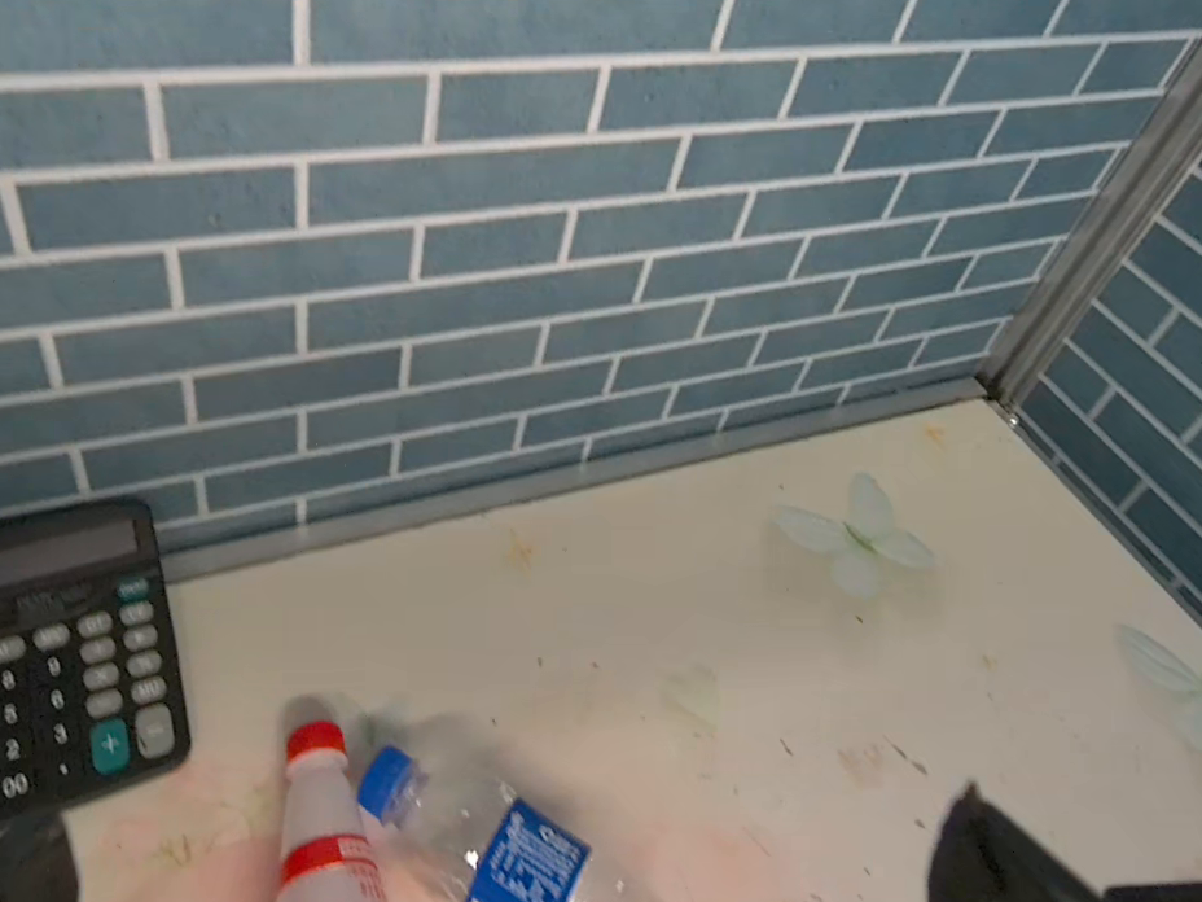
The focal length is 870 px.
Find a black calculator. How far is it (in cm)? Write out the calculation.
Pixel: (52, 635)
Endpoints: (10, 521), (67, 805)
Apparent span = sqrt((67 - 10)^2 + (805 - 521)^2) = 290 px
True span: about 14.8 cm
Distance = focal length * true span / apparent span = 870 * 14.8 / 290 = 44.4 cm
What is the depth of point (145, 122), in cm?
38.0
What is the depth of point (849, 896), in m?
0.465
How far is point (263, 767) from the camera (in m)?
0.468
